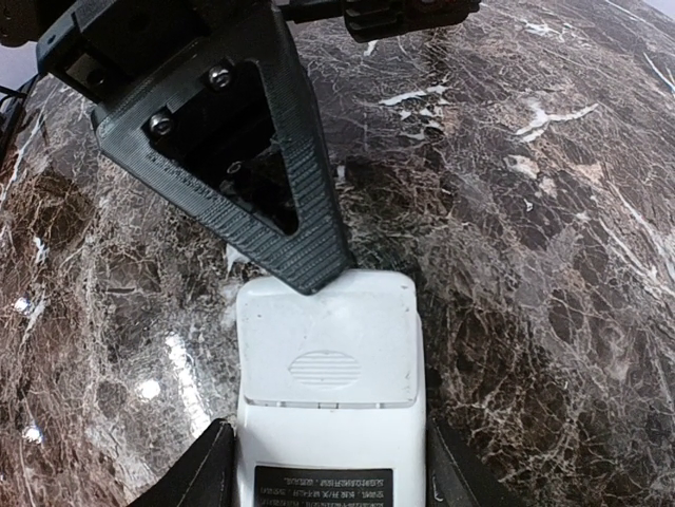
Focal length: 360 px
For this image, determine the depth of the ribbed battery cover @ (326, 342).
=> ~9.3 centimeters
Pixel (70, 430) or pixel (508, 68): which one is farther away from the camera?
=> pixel (508, 68)
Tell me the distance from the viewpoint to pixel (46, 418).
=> ~11.8 centimeters
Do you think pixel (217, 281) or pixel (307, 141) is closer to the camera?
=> pixel (307, 141)
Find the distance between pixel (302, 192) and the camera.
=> ~8.9 centimeters
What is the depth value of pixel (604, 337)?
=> ~10.0 centimeters
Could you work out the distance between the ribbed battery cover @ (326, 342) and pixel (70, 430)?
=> ~12.3 centimeters
